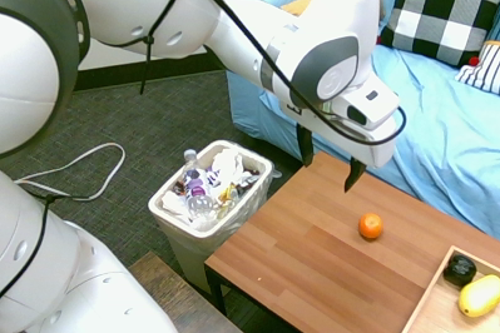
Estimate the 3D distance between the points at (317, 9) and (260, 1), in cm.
8.4
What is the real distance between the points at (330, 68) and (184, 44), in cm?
22.1
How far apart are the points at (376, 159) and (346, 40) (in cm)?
20.1
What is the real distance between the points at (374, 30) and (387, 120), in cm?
12.9
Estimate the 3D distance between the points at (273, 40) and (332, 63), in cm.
7.4
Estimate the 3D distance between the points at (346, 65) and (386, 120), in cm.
13.4
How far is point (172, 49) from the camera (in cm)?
40.3
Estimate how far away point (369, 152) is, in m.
0.723
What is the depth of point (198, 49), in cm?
41.5
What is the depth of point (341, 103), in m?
0.680
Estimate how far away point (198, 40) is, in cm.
39.9
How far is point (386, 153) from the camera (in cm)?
72.0
